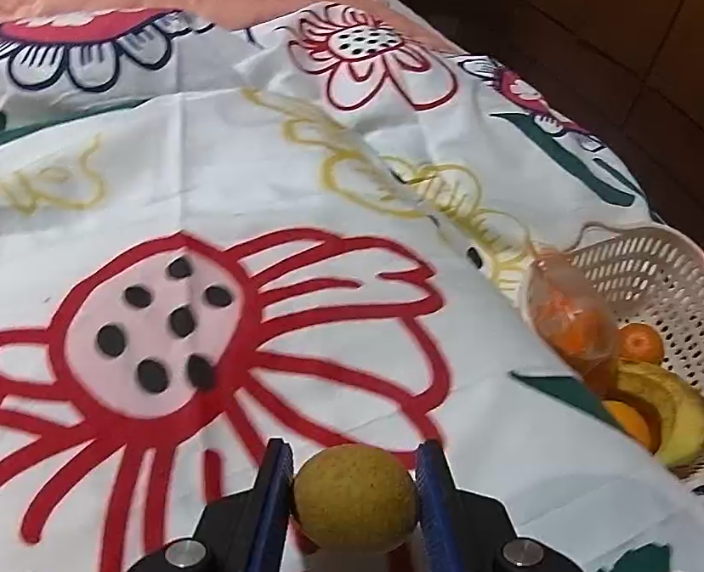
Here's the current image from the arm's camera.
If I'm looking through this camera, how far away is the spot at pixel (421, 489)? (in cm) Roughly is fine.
11 centimetres.
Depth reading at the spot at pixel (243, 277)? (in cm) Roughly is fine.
19 centimetres.
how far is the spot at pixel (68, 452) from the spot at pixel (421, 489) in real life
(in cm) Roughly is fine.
10 centimetres.
